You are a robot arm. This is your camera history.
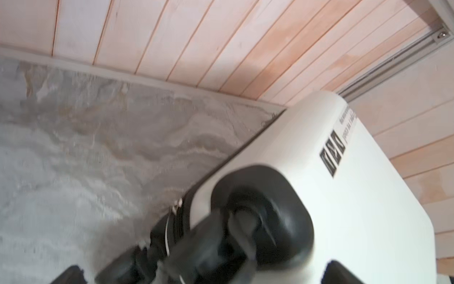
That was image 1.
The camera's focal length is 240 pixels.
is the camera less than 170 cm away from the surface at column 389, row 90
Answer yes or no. yes
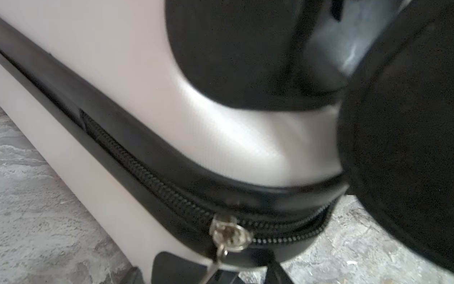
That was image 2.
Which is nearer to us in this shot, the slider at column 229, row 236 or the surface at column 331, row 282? slider at column 229, row 236
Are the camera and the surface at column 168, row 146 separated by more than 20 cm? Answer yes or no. no
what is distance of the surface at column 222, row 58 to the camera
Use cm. 6.1
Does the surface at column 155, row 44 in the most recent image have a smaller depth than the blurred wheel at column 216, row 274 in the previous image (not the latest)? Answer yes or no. yes
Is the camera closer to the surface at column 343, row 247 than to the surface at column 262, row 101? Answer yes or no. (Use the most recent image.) no
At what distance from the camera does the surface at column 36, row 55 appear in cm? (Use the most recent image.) 11.0
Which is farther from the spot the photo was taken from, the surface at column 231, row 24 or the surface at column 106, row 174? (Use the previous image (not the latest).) surface at column 231, row 24
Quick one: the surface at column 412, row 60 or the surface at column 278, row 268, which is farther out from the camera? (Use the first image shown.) surface at column 412, row 60
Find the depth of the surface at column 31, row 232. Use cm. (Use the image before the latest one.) 25.7
